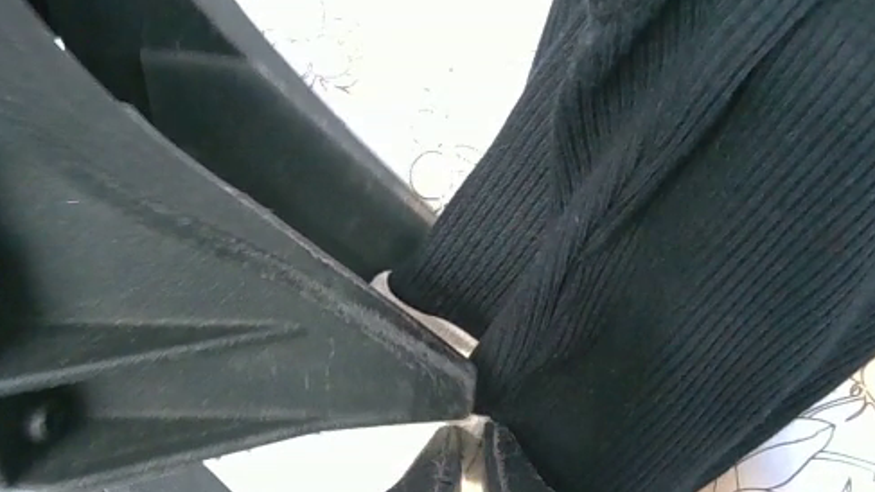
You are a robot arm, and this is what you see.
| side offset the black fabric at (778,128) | Right: 4 cm |
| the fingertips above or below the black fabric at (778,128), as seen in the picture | Below |
